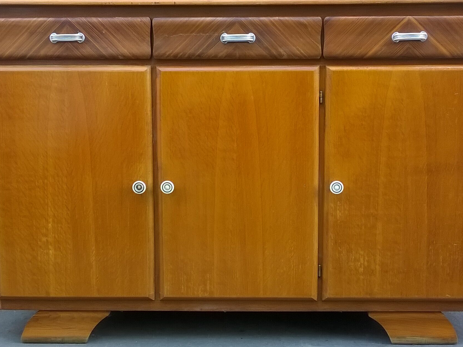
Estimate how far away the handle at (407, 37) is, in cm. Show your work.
Opposite edges: (391, 37), (427, 36)
Real span ≈ 10.1 cm
Apparent span = √((427 − 391)² + (37 − 36)²) = 36 px
Focal length ≈ 630 px
Distance = focal length × real span ÷ apparent span = 630 × 10.1 ÷ 36 = 176.8 cm
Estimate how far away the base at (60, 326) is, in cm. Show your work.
Opposite edges: (21, 341), (109, 311)
Real span ≈ 28.4 cm
Apparent span = √((109 − 21)² + (341 − 311)²) = 93 px
Distance = focal length × real span ÷ apparent span = 630 × 28.4 ÷ 93 = 192.4 cm
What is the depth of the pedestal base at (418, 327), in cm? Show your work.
Opposite edges: (368, 312), (456, 342)
Real span ≈ 28.4 cm
Apparent span = √((456 − 368)² + (342 − 312)²) = 93 px
Distance = focal length × real span ÷ apparent span = 630 × 28.4 ÷ 93 = 192.4 cm
